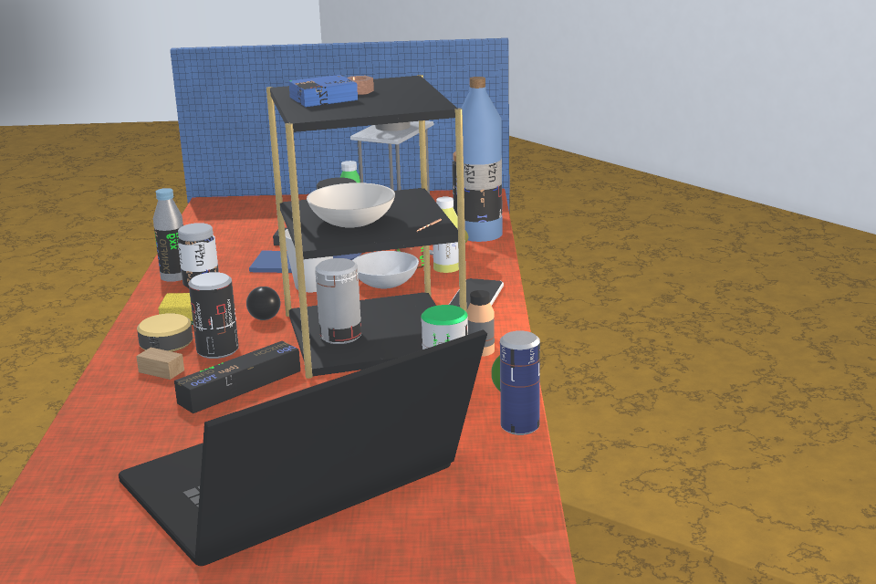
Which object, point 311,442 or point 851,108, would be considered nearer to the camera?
point 311,442

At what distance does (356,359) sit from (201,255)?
0.44 m

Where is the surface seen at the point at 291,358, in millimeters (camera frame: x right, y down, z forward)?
(-220, 99, 1764)

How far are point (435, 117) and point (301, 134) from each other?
94.3 centimetres

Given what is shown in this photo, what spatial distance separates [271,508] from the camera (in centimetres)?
133.8

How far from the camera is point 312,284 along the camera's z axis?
2068 mm

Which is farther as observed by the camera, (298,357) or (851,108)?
(851,108)

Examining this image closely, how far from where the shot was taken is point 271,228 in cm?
240.0

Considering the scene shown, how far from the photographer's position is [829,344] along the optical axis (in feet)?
11.84

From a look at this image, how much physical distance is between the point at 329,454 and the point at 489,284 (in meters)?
0.78

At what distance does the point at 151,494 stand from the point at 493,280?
819mm

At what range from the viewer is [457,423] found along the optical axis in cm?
146.0

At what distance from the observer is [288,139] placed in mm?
1621

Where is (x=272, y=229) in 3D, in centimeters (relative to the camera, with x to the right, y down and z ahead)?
(-33.7, -12.7, 239.4)

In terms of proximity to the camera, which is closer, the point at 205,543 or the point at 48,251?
the point at 205,543

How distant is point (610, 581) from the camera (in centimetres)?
254.4

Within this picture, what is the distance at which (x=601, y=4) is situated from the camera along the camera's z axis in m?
5.27

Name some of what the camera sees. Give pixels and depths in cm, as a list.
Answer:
- can (165, 332): 184.7 cm
